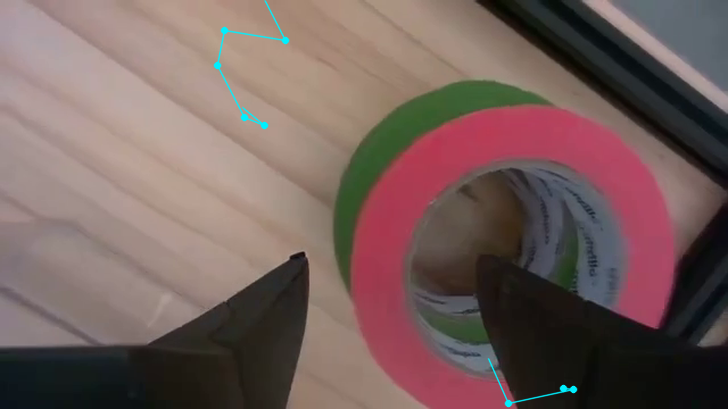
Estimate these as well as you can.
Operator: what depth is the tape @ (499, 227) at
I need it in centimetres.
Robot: 20.6 cm
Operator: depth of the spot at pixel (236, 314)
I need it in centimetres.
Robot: 6.6 cm
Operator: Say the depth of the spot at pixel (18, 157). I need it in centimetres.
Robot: 19.6 cm
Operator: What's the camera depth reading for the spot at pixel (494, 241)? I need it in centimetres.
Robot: 20.7 cm
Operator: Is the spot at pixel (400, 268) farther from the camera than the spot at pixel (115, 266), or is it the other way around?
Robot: the spot at pixel (115, 266)
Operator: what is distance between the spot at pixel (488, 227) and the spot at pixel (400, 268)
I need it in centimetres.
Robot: 9.2 cm
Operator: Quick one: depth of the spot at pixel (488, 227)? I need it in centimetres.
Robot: 20.6 cm
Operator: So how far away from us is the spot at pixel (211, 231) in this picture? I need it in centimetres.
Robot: 20.3 cm
